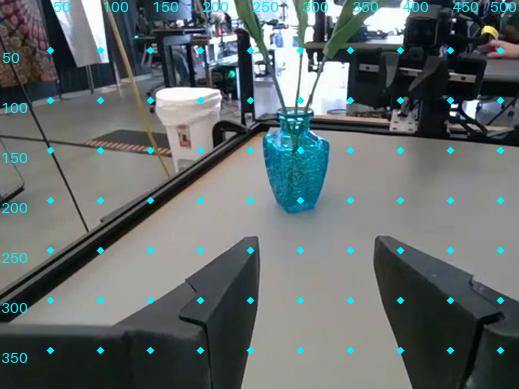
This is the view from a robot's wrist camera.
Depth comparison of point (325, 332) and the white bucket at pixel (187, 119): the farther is the white bucket at pixel (187, 119).
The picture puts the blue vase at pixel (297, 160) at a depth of four hundred twenty-five millimetres.
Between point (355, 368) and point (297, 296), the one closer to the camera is point (355, 368).
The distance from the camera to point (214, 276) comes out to seventy-eight millimetres.
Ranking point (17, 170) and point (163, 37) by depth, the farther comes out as point (163, 37).
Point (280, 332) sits two hundred eighty-three millimetres from the camera.
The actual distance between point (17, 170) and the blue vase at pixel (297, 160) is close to three thousand two hundred twenty-nine millimetres.
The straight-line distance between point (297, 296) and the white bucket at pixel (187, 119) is two thousand two hundred ninety-six millimetres.
